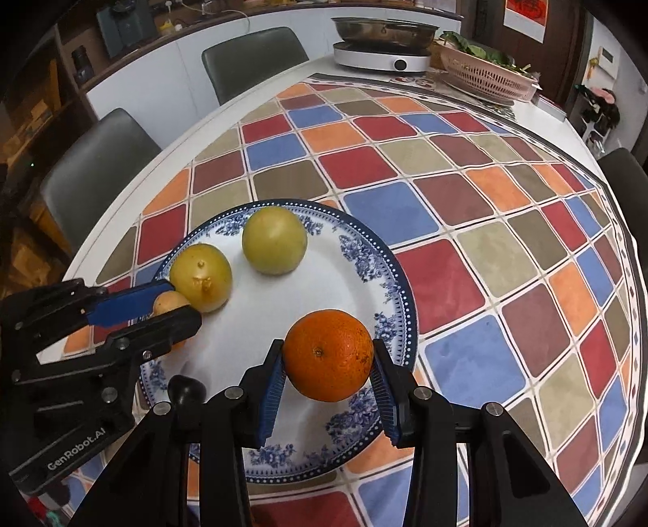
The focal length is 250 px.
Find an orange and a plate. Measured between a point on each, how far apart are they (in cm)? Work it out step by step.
Orange: at (328, 354), depth ≈ 9.1 cm
Plate: at (365, 260), depth ≈ 17.8 cm
Gap in the image plane ≈ 4.9 cm
Depth gap = 17.8 − 9.1 = 8.7 cm
Total distance = √(gap in the image plane² + depth gap²) = √(4.9² + 8.7²) = 10.0 cm
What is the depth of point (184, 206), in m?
0.24
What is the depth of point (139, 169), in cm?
51.7
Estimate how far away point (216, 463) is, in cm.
4.5
